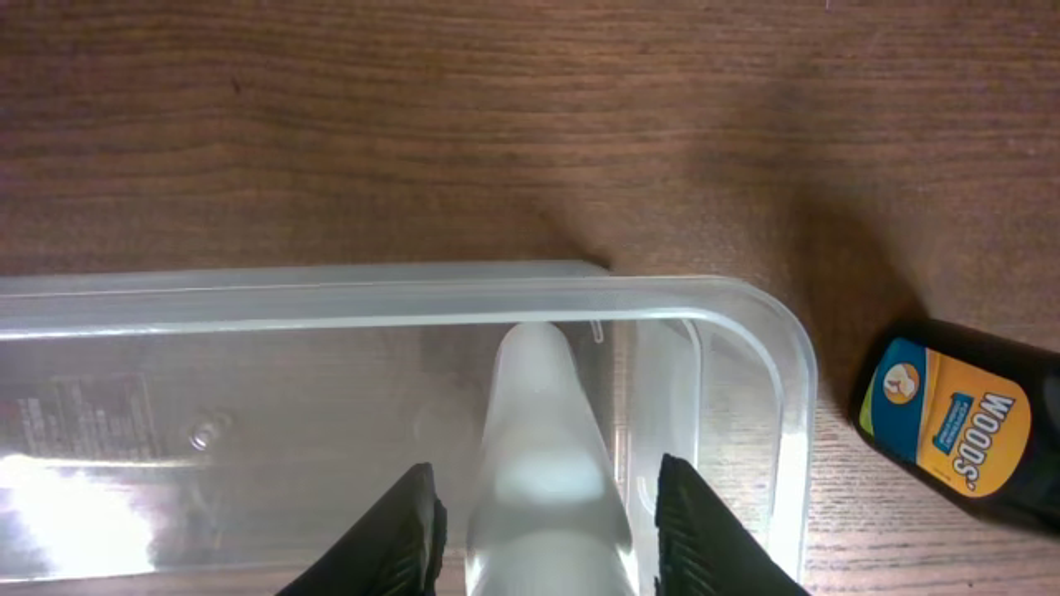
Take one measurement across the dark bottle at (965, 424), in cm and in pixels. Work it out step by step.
Actual span ≈ 5.1 cm
Edge pixels: (947, 497), (988, 334)
Span in pixels = sqrt((988 - 947)^2 + (497 - 334)^2) = 168 px
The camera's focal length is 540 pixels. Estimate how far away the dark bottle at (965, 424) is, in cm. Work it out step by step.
Depth = focal length * actual span / span in pixels = 540 * 5.1 / 168 = 16.4 cm
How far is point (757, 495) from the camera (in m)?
0.211
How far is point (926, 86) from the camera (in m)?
0.183
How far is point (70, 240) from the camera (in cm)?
17.8
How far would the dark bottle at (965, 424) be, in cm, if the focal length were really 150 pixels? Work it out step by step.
Depth = focal length * actual span / span in pixels = 150 * 5.1 / 168 = 4.6 cm
